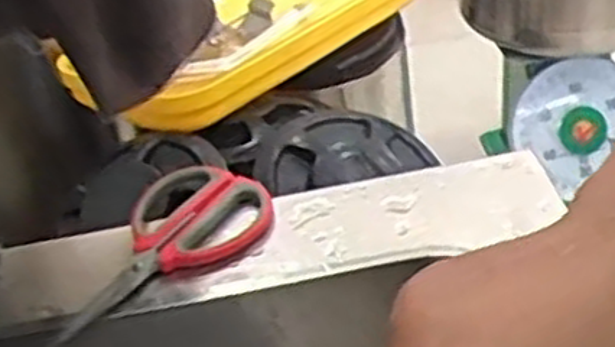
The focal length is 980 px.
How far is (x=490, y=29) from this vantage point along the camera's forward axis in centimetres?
165.6

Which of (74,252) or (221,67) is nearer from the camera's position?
(74,252)

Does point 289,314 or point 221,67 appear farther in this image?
point 221,67

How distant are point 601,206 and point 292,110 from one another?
0.741 meters

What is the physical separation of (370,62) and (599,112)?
72.1cm

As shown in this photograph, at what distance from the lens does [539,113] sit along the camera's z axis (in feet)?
5.874

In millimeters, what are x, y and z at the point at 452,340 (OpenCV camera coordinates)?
(42, 48, 283)

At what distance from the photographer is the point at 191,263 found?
2.174 feet

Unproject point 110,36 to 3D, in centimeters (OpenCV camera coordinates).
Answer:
(-11.5, -8.0, 57.5)

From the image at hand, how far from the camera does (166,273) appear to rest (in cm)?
65.6

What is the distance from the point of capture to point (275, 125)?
3.303 feet

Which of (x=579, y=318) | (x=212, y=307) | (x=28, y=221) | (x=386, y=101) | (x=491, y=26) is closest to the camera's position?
(x=579, y=318)

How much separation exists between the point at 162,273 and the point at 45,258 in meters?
0.101

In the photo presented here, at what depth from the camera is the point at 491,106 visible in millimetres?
2553

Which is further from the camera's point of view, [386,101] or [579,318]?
[386,101]

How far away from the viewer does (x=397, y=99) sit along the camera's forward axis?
125.1 cm

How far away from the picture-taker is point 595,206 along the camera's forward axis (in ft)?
1.066

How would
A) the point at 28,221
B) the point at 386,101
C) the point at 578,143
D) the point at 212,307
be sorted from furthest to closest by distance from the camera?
the point at 578,143 > the point at 28,221 > the point at 386,101 > the point at 212,307

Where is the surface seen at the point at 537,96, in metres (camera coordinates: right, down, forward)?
(0.418, -0.140, 1.772)

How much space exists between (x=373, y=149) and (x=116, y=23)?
0.434 m

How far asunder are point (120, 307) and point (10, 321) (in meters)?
0.075

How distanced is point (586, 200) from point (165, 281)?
1.249 ft

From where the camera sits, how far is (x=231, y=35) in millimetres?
1104
